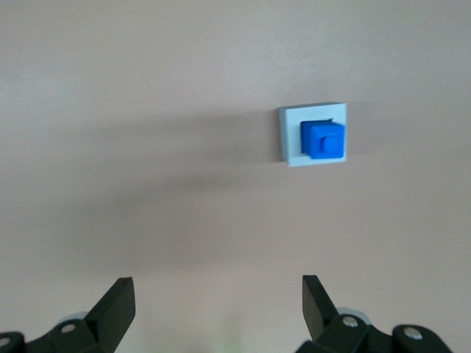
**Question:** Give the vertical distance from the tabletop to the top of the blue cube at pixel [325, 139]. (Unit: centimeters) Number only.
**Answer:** 13.6

